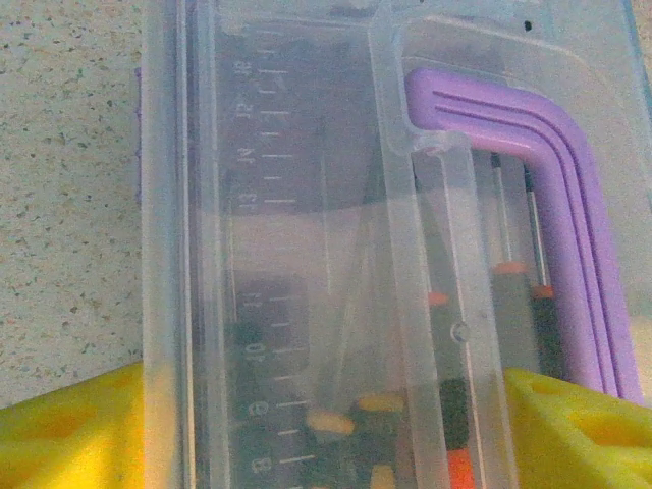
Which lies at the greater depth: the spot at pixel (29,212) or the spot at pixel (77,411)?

the spot at pixel (29,212)

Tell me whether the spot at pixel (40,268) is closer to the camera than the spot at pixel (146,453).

no

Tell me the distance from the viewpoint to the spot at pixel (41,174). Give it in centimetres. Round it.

about 18 centimetres

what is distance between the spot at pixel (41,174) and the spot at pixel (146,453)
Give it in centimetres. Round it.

about 16 centimetres

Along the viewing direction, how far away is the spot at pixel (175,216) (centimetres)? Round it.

about 8 centimetres

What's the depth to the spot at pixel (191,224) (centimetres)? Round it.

about 8 centimetres

